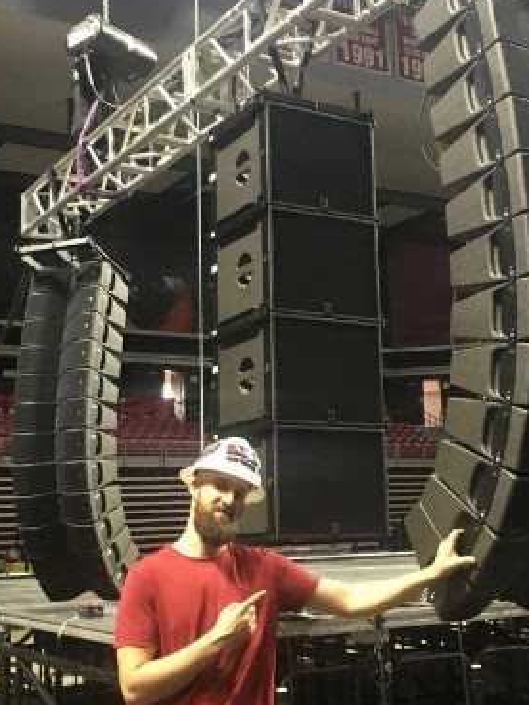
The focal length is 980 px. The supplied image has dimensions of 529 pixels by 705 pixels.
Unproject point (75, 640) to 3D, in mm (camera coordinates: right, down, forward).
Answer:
(-963, 1472, 5062)

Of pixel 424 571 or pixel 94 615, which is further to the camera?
pixel 94 615

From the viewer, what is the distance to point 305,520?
13.8ft

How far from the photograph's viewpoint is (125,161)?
6787 mm

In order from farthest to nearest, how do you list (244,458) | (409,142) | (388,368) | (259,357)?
(388,368), (409,142), (259,357), (244,458)

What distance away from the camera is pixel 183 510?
14122 mm

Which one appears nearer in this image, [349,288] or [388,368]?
[349,288]

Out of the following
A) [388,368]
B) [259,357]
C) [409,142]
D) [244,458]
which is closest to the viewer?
[244,458]

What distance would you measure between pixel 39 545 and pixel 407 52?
25.9ft

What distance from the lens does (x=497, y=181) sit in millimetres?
2699

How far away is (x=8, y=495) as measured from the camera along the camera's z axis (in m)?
13.3

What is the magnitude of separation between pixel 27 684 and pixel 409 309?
14.0 meters

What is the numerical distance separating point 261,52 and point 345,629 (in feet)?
10.6

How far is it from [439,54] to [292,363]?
175 centimetres

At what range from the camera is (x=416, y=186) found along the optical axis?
1610 cm

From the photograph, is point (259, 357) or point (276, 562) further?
point (259, 357)

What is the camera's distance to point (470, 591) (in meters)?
2.61

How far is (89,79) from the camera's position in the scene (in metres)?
6.49

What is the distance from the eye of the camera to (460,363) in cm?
277

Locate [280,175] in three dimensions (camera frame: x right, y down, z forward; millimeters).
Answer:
(76, -821, 4532)

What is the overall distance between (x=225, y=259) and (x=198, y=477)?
273 cm

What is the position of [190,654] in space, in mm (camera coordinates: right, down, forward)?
(-137, 561, 1839)

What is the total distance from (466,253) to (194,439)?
41.4ft
